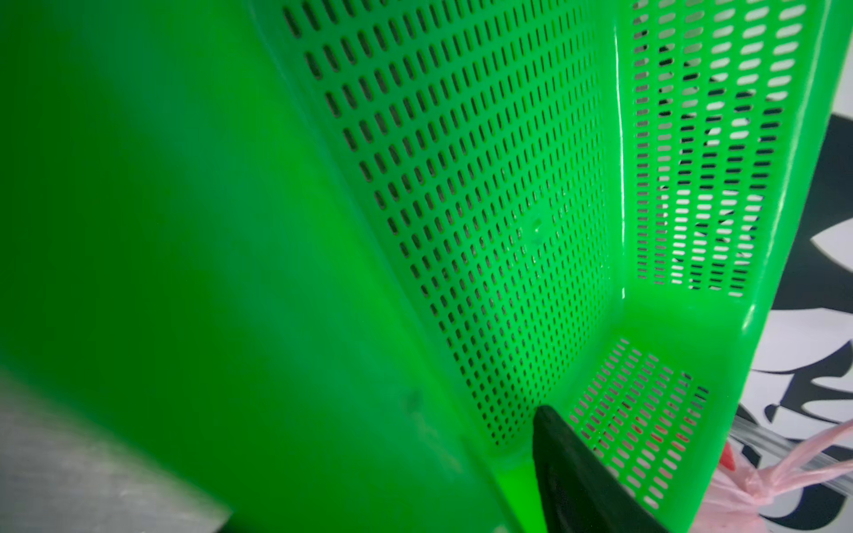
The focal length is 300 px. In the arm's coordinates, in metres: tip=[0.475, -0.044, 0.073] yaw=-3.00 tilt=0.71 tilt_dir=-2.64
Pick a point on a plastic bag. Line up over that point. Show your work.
Plastic bag: pixel (742, 489)
Where the gripper would land: (365, 358)
Offset right in the picture ≈ 0.347 m
Offset up in the picture ≈ -0.220 m
Picture right, in the arm's axes = (cos(yaw), sin(yaw)) = (cos(-3.00), sin(-3.00)) = (-0.990, -0.141)
Picture up, in the arm's axes = (-sin(yaw), cos(yaw)) = (0.141, -0.990)
Move = offset right * picture right + offset up * picture up = 0.347 * (-0.990, -0.141) + (-0.220) * (0.141, -0.990) = (-0.375, 0.169) m
Goal = tip + move = (0.475, -0.044) + (-0.375, 0.169) = (0.100, 0.125) m
Distance to move = sqrt((-0.375)^2 + 0.169^2) = 0.411 m
Lined up already (within 0.02 m)? 0.411 >= 0.02, so no
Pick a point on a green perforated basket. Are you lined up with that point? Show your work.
Green perforated basket: pixel (410, 220)
Where the gripper would land: (365, 358)
Offset right in the picture ≈ 0.023 m
Offset up in the picture ≈ 0.055 m
Picture right, in the arm's axes = (cos(yaw), sin(yaw)) = (cos(-3.00), sin(-3.00)) = (-0.990, -0.141)
Picture up, in the arm's axes = (-sin(yaw), cos(yaw)) = (0.141, -0.990)
Move = offset right * picture right + offset up * picture up = 0.023 * (-0.990, -0.141) + 0.055 * (0.141, -0.990) = (-0.015, -0.058) m
Goal = tip + move = (0.475, -0.044) + (-0.015, -0.058) = (0.460, -0.102) m
Distance to move = sqrt((-0.015)^2 + (-0.058)^2) = 0.060 m
Lined up (within 0.02 m)? 0.060 >= 0.02, so no
